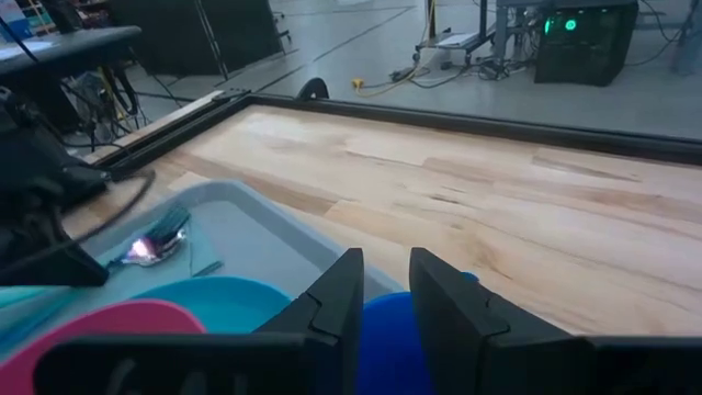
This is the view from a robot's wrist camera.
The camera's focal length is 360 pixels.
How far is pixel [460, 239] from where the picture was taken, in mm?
342 mm.

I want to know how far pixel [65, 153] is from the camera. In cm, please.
31.4 cm.

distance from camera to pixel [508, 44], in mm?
3075 mm.

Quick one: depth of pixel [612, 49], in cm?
231.7 cm.

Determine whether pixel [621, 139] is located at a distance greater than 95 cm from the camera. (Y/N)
N.

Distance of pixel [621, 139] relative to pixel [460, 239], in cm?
23.5 cm.

